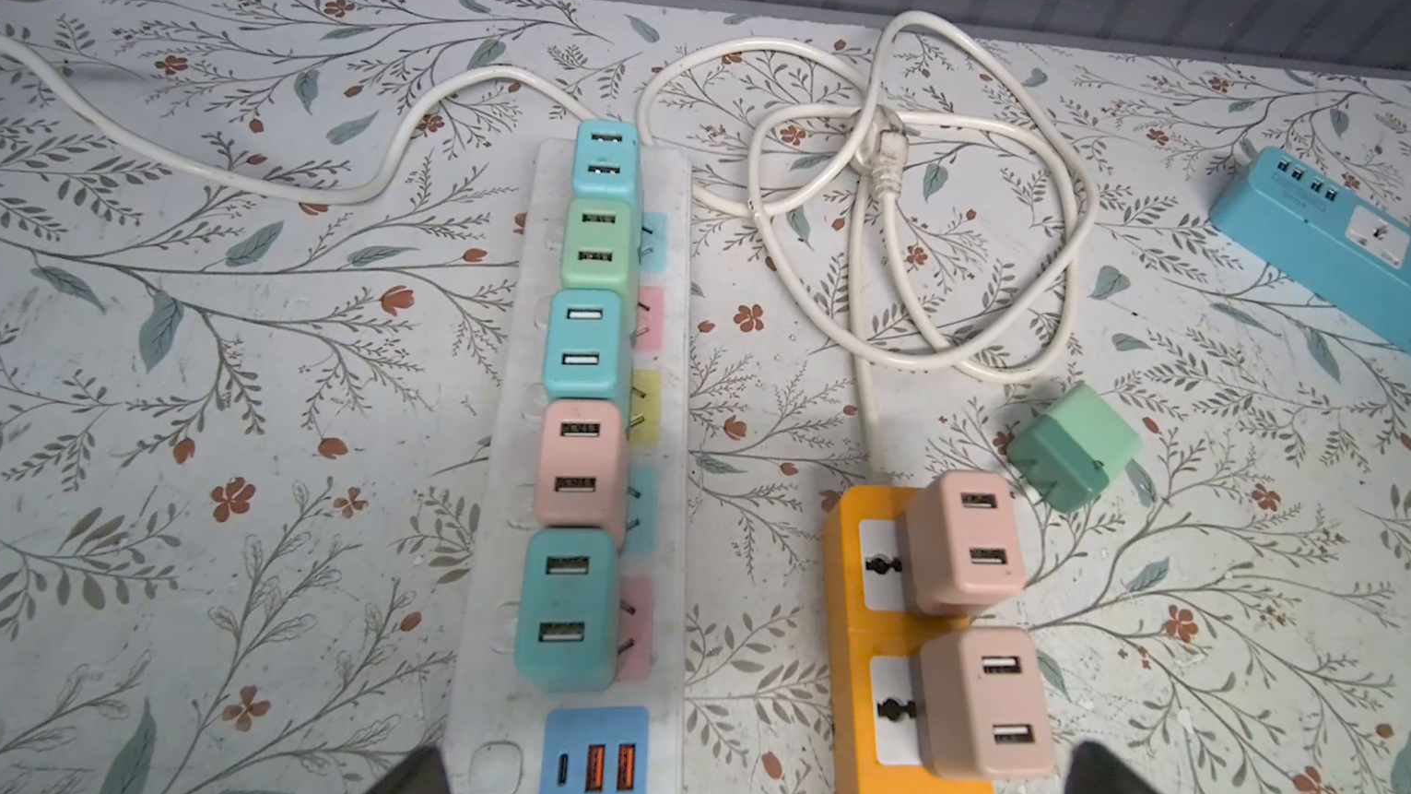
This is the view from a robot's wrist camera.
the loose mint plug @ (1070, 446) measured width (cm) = 5
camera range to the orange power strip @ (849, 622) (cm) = 23
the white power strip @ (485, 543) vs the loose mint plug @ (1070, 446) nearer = white power strip
